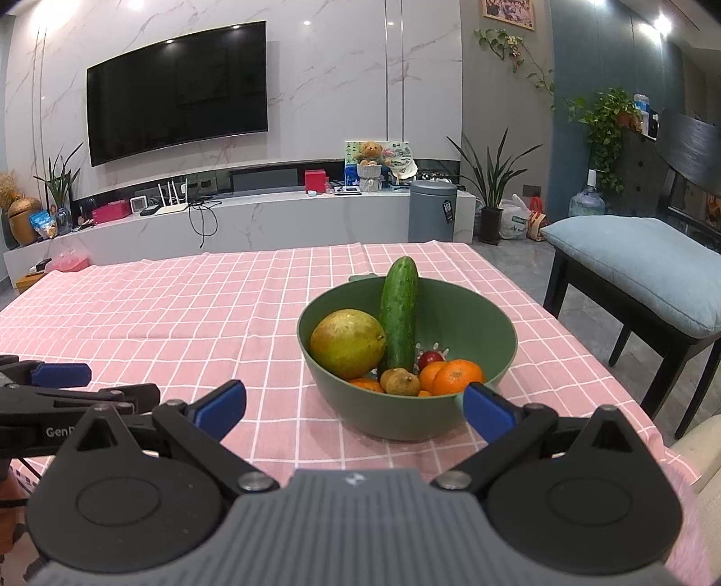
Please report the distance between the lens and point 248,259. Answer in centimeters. 66.9 centimeters.
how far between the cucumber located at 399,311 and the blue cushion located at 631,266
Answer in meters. 0.426 meters.
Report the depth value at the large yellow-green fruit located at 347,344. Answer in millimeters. 278 millimeters.
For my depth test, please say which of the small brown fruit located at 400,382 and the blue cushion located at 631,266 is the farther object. The blue cushion.
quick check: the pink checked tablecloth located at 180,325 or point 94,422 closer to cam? Point 94,422.
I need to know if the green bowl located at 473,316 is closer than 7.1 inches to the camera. No.
